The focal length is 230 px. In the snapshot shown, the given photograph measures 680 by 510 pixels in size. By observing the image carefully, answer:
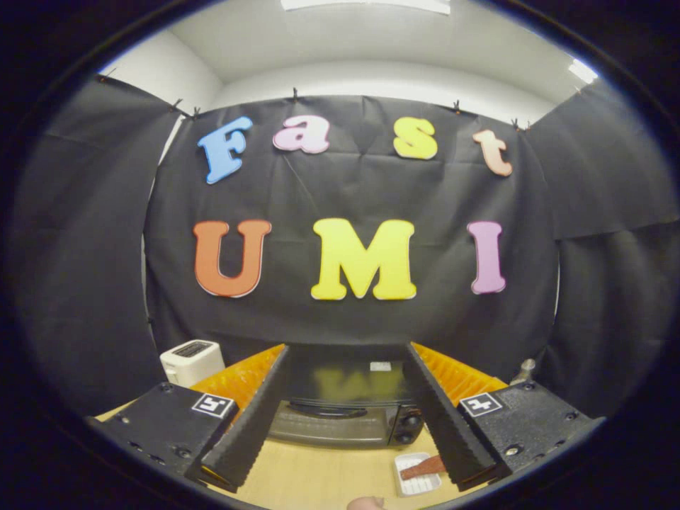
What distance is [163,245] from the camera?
709mm

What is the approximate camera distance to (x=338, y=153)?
30.61 inches

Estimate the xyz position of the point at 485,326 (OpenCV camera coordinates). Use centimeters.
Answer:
(52.1, 29.3, 65.8)

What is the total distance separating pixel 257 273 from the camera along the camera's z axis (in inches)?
27.89

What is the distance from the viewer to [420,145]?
778mm

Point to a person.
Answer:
(366, 503)

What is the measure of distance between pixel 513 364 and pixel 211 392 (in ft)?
3.45

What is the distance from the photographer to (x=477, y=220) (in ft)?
2.35

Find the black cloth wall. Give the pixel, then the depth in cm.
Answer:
[350,319], 68.6 cm

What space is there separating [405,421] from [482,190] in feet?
2.94

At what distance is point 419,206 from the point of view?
750mm

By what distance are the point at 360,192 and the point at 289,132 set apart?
1.432 feet

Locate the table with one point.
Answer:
(321, 474)

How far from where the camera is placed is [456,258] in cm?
69.6

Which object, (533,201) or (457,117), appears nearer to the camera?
(533,201)

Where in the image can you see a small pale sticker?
(380,365)

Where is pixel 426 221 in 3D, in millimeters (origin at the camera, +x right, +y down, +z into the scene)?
(297, -134, 737)

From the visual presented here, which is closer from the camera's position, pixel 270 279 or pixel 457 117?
pixel 270 279

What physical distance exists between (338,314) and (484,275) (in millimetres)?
523

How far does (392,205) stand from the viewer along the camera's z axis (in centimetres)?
75.2

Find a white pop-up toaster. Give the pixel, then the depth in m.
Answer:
[192, 360], 0.456 m

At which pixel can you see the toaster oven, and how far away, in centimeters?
(343, 411), 29.7 centimeters
